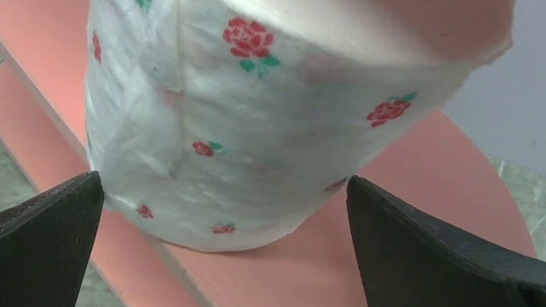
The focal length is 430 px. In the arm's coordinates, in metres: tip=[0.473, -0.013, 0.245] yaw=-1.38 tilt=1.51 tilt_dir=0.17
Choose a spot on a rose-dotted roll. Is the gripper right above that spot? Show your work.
Rose-dotted roll: at (268, 62)
Spot straight below the gripper: (223, 184)
Gap right in the image ≈ -0.014 m, ignoring height (the point only appears right of the landing spot because of the viewpoint)
Gap up in the image ≈ -0.018 m, ignoring height (the point only appears above the landing spot because of the viewpoint)
Image right, in the arm's axes = (cos(yaw), sin(yaw)) = (cos(-1.38), sin(-1.38)) = (0.190, -0.982)
Image up, in the arm's axes = (-sin(yaw), cos(yaw)) = (0.982, 0.190)
Move = gap right · image right + gap up · image up = -0.014 · (0.190, -0.982) + (-0.018) · (0.982, 0.190) = (-0.020, 0.010) m
New position = tip + move = (0.473, -0.013) + (-0.020, 0.010) = (0.453, -0.003) m
Distance to move = √((-0.020)² + 0.010²) = 0.022 m
Lined up (within 0.02 m)? 0.022 ≥ 0.02, so no
